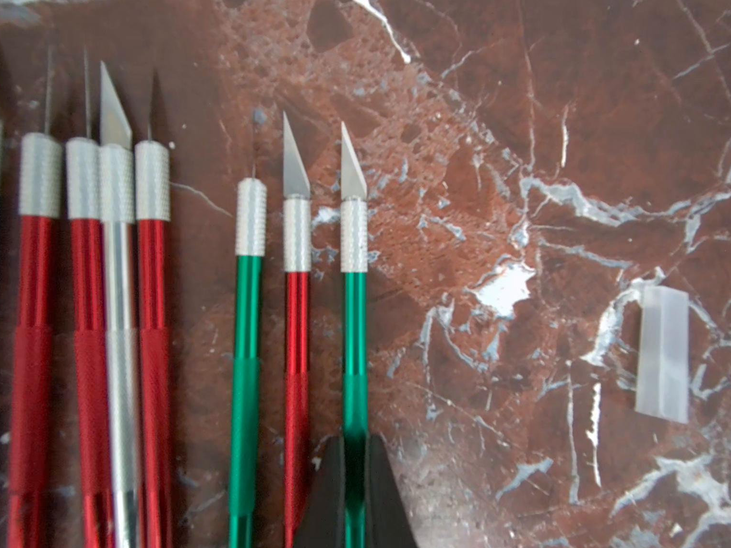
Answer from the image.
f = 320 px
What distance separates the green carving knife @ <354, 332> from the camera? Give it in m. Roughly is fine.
0.10 metres

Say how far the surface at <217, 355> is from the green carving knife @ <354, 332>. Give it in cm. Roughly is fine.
4 centimetres

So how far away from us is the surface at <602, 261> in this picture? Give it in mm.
116 millimetres

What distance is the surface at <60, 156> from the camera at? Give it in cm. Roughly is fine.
9 centimetres

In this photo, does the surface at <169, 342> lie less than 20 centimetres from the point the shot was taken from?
Yes

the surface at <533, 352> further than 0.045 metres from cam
Yes

